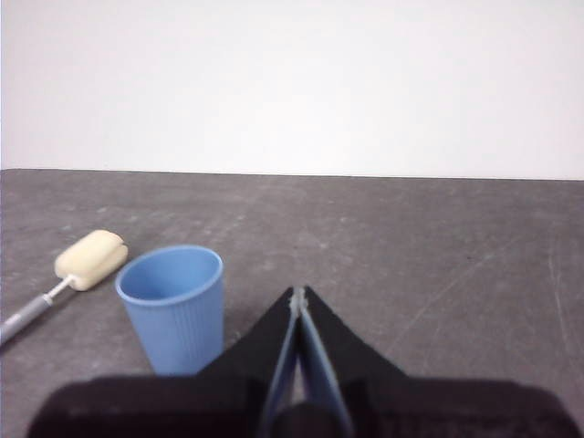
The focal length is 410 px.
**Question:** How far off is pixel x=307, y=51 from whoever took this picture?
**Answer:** 70.6 cm

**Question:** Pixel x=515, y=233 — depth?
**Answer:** 55.7 cm

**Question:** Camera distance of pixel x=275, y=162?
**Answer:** 81.6 cm

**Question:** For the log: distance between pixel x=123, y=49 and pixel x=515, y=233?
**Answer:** 73.5 cm

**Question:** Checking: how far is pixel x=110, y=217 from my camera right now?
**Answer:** 68.5 cm

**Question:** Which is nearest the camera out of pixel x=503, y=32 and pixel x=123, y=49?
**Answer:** pixel x=503, y=32

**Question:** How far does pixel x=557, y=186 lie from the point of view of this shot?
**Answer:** 68.7 cm

